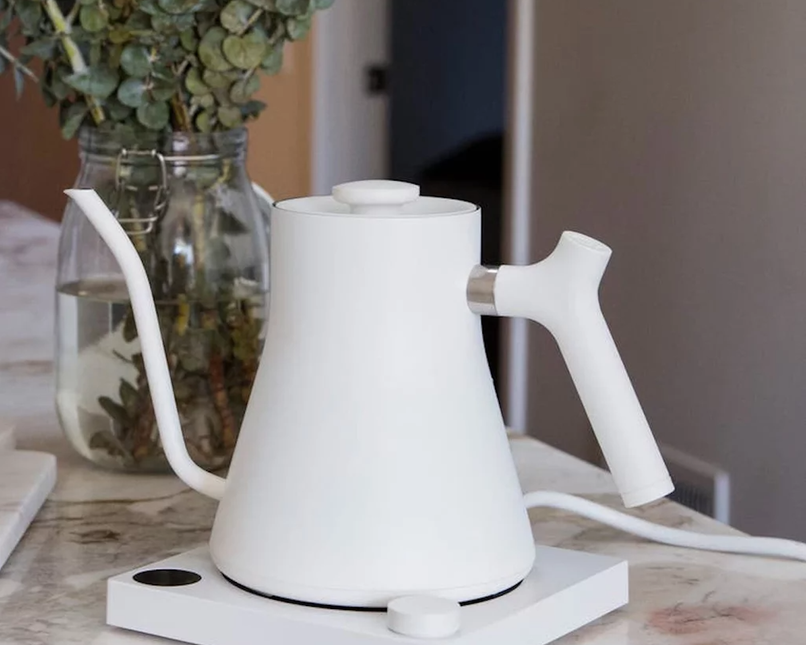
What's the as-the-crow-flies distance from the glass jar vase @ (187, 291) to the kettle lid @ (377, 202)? 28.8 cm
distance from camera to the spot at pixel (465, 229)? 98.7 cm
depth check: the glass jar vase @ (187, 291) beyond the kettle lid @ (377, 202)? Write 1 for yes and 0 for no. 1
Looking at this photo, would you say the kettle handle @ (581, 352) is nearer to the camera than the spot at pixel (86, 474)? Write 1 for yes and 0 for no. 1
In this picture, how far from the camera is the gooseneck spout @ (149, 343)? 105.2 cm
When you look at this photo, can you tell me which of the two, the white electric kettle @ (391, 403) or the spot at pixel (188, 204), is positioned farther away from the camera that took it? the spot at pixel (188, 204)
